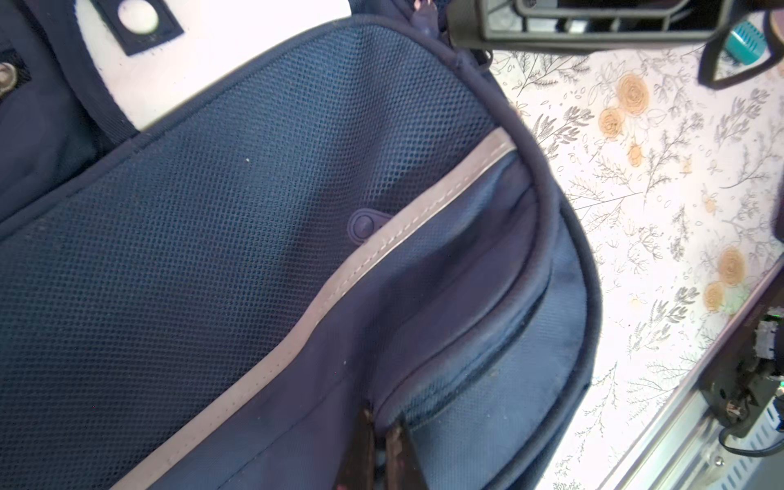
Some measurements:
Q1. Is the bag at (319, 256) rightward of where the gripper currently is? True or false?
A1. False.

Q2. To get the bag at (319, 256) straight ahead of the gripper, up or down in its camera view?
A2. Up.

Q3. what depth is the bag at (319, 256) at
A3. 12.0 cm.

